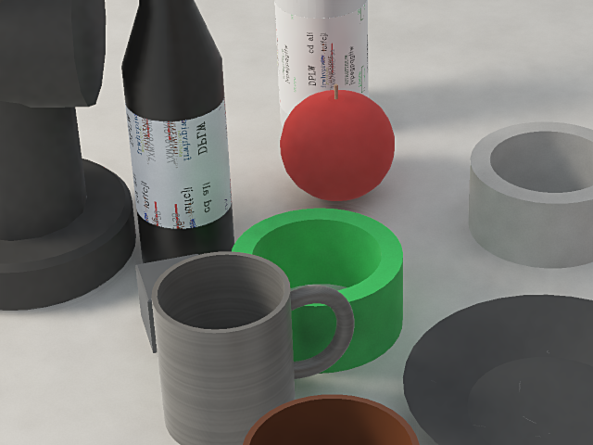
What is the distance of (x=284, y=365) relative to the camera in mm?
820

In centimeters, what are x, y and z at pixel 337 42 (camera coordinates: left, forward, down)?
(-2.9, 106.7, -12.5)

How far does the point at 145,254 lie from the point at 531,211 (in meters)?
0.242

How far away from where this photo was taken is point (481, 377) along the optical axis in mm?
872

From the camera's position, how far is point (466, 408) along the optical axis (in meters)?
0.850

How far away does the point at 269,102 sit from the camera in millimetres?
1158

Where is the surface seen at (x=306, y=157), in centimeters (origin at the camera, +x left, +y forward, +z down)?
(-0.6, 100.1, -4.2)

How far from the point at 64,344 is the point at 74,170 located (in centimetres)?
11.1

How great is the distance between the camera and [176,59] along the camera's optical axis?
888mm

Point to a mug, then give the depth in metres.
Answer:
[235,361], 0.794 metres

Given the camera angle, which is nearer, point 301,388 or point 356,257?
point 301,388

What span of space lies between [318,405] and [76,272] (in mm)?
281

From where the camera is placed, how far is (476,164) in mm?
981

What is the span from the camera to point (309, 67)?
1077 mm

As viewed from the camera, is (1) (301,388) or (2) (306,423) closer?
(2) (306,423)

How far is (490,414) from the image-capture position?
0.845 meters

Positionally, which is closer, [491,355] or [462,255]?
[491,355]

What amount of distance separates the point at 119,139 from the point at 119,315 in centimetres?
21.5
